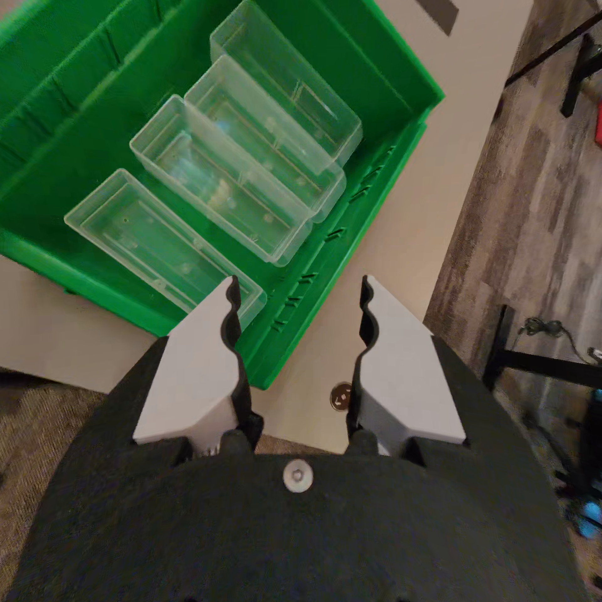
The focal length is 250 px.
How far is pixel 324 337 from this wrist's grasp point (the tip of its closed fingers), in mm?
152

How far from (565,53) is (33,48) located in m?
2.630

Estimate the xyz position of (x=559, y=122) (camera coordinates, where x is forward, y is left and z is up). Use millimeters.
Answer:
(1524, -1562, 1079)

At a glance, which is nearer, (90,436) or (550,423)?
(90,436)

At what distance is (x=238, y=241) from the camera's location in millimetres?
258

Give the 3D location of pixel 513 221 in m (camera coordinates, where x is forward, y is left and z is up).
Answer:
(1.395, -1.173, 0.437)

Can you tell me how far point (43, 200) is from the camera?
185mm

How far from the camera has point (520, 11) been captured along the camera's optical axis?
1.297ft

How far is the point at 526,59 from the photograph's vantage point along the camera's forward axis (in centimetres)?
141.4

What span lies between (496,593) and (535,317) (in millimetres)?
1961

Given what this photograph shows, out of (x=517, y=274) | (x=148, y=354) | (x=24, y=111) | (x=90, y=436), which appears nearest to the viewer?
(x=90, y=436)

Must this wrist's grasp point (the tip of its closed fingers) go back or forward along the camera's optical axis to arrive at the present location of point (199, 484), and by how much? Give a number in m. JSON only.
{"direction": "back", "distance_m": 0.105}

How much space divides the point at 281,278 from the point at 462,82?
0.390 m

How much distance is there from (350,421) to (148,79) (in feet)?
1.242

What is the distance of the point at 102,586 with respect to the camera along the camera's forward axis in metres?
0.037

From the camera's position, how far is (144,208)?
0.229 meters

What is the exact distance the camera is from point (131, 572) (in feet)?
0.126

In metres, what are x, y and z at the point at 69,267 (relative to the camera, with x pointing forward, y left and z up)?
(0.175, 0.161, 0.023)

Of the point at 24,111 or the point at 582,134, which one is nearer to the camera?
the point at 24,111

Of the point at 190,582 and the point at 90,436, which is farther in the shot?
the point at 90,436

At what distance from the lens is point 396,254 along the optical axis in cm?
32.3

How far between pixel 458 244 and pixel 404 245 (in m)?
1.156

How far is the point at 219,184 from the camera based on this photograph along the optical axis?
249 millimetres

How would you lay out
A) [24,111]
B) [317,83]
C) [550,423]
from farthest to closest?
[550,423] > [317,83] > [24,111]

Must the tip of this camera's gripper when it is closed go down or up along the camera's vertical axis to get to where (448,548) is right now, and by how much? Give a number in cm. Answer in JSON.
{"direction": "down", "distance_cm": 5.5}

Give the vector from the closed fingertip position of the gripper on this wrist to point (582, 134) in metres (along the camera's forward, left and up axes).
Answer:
(1.452, -1.787, 1.040)

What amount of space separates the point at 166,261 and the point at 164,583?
0.781 feet
